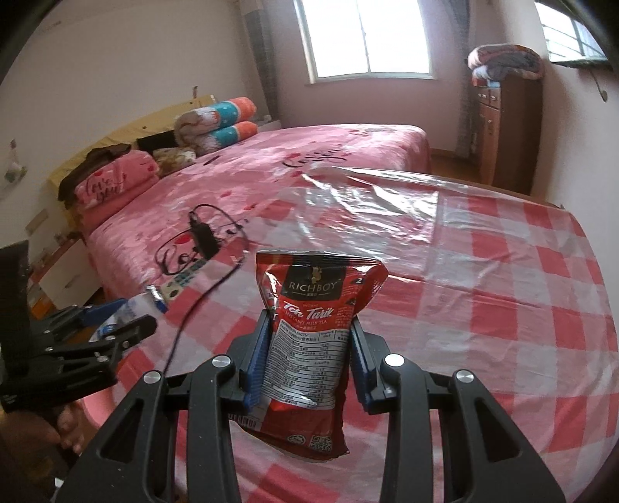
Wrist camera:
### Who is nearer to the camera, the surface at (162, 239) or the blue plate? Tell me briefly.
I don't see a blue plate.

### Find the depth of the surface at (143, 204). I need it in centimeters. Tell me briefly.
The z-distance from the camera to the surface at (143, 204) is 107.9 cm.

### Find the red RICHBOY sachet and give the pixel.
(313, 321)

